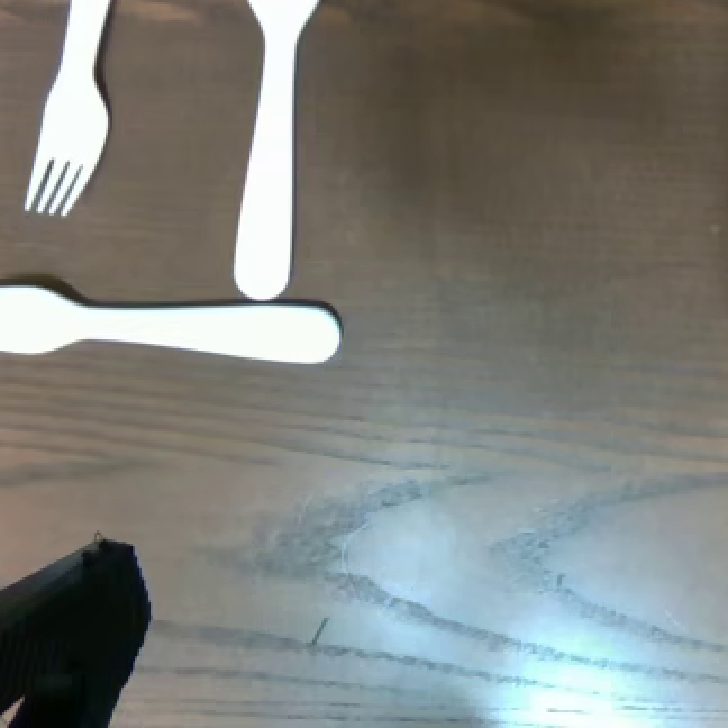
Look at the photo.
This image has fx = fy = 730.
Horizontal move in the image needed to bring the white handle at 284,333 to the white plastic fork at 75,111: left.
The vertical direction in the image that takes the gripper away from the white plastic fork at 75,111 is down.
